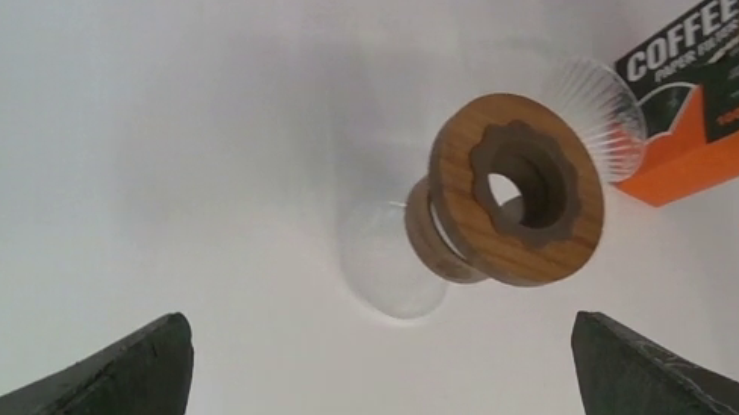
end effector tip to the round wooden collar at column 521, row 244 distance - 0.17m
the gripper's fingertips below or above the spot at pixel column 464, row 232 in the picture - below
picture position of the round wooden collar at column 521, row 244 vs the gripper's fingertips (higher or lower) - higher
